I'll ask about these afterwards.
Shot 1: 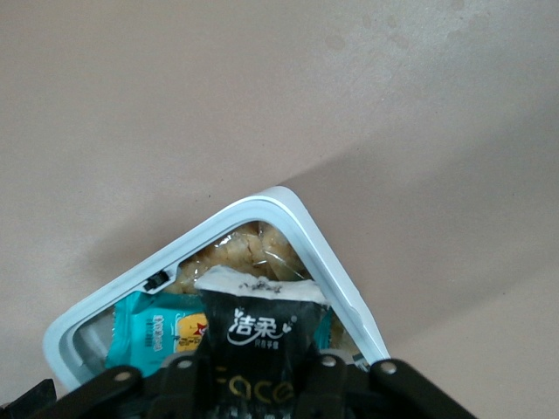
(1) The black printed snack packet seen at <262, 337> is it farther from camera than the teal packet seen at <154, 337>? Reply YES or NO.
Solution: NO.
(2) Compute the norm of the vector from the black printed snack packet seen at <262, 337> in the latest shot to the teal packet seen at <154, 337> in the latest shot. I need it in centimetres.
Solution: Roughly 7.3 centimeters in a straight line.
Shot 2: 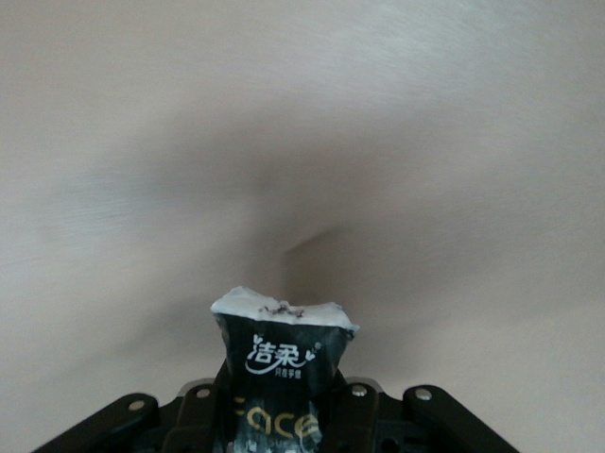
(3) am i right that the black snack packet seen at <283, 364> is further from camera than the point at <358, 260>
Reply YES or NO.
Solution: NO.
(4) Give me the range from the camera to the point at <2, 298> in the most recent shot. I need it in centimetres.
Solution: That's 18.2 centimeters.
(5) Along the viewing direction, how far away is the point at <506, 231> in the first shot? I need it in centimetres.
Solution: The depth is 25.8 centimeters.
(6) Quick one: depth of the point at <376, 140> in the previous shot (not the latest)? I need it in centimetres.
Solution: Maybe 25.6 centimeters.
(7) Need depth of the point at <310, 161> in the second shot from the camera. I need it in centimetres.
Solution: The depth is 14.9 centimeters.
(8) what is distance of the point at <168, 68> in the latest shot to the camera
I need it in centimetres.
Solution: 14.1 centimeters from the camera.
